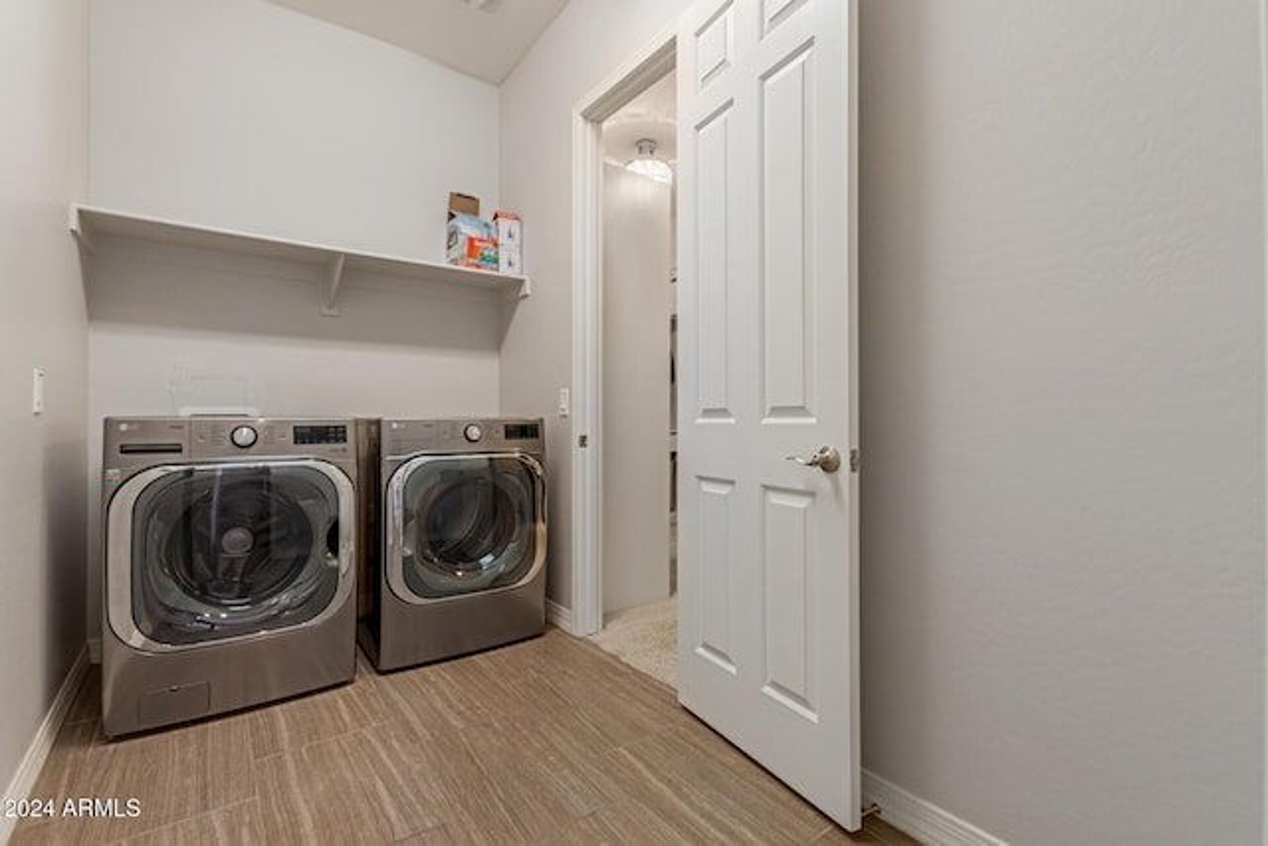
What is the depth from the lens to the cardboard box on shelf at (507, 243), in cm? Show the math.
Edges: (507, 211), (507, 274)
Physical size parallel to the image plane: about 30.5 cm
Apparent size = 274 - 211 = 63 px
Focal length: about 570 px
Depth = focal length * physical size / apparent size = 570 * 30.5 / 63 = 276.0 cm
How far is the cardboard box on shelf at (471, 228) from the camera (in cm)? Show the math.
Edges: (472, 195), (472, 268)
Physical size parallel to the image plane: about 34.5 cm
Apparent size = 268 - 195 = 73 px
Depth = focal length * physical size / apparent size = 570 * 34.5 / 73 = 269.4 cm
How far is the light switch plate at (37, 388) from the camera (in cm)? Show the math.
Edges: (38, 368), (37, 415)
Physical size parallel to the image plane: about 12.3 cm
Apparent size = sqrt((38 - 37)^2 + (415 - 368)^2) = 47 px
Depth = focal length * physical size / apparent size = 570 * 12.3 / 47 = 149.2 cm
